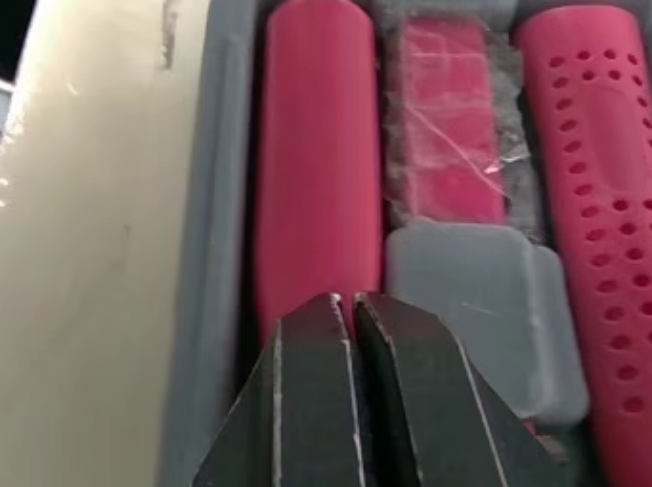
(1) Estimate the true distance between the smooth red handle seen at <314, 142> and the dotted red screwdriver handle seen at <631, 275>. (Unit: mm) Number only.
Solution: 52
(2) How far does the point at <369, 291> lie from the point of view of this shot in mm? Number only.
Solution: 99
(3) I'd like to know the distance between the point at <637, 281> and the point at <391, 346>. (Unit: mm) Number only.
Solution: 51
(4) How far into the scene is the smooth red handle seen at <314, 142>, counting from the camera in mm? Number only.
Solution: 122
